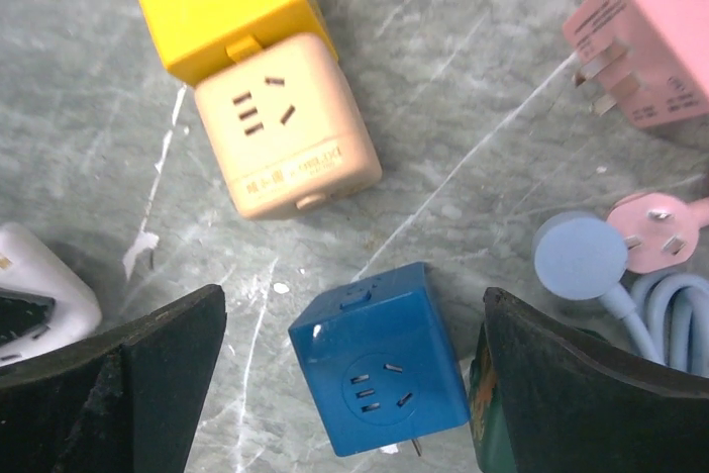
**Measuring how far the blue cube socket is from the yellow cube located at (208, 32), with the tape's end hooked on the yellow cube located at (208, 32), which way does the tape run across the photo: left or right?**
right

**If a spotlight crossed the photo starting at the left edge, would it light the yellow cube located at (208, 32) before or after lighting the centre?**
before

